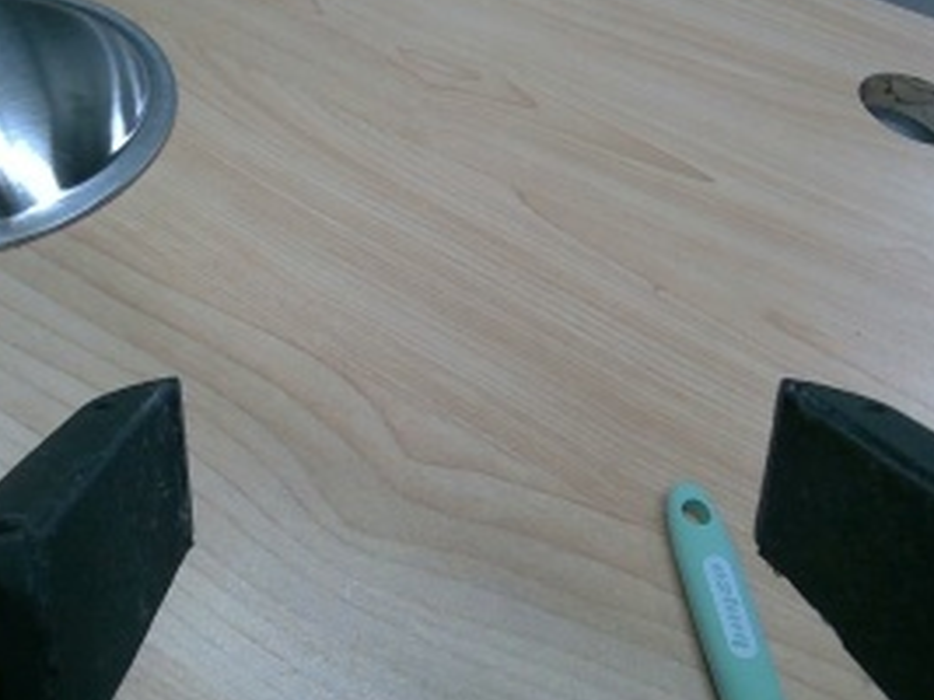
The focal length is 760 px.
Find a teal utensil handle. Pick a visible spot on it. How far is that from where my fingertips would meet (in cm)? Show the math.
Where the fingertips would meet: pixel (468, 415), depth ≈ 11.2 cm
Teal utensil handle: pixel (725, 617), depth ≈ 17.5 cm
Ahead = object depth − fingertip depth = 17.5 − 11.2 = 6.3 cm
Right of the fingertips ≈ 6.4 cm
Down from the fingertips ≈ 5.0 cm
Distance = √(ahead² + right² + down²) = √(6.3² + 6.4² + 5.0²) = 10.3 cm
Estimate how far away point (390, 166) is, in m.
0.264
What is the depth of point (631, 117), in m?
0.295
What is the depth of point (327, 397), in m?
0.207
